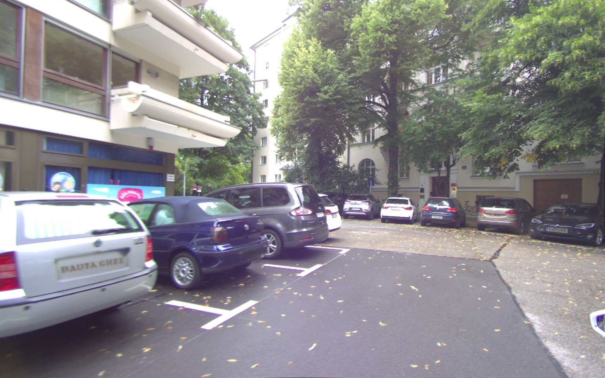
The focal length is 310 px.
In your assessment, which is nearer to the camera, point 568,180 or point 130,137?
point 130,137

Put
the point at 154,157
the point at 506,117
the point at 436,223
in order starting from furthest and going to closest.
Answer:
1. the point at 436,223
2. the point at 506,117
3. the point at 154,157

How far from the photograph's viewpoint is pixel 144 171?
34.4 feet

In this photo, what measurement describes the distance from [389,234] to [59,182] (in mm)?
9912

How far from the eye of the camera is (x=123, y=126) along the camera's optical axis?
886cm

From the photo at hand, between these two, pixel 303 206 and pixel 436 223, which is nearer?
pixel 303 206

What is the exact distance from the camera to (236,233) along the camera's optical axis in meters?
5.12

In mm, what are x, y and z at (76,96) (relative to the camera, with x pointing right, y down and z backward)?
(-6338, -2532, -8600)

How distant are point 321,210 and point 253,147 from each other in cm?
3444

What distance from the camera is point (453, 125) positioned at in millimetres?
15540

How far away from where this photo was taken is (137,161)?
1015 centimetres

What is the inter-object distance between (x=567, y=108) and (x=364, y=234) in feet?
25.9

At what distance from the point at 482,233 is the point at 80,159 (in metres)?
13.5

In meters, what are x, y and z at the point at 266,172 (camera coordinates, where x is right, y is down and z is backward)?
(-5.61, -2.67, -45.80)

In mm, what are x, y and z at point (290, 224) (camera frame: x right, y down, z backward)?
(-310, 706, -6967)

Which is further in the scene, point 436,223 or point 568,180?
point 568,180

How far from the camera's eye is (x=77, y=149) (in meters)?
8.51

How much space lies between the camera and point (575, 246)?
939 cm

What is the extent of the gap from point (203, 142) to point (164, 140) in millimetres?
1289

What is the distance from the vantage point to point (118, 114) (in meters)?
8.79

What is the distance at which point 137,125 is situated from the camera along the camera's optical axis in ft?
28.2

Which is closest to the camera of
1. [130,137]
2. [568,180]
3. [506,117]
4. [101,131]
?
[101,131]

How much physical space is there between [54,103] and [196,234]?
630 centimetres
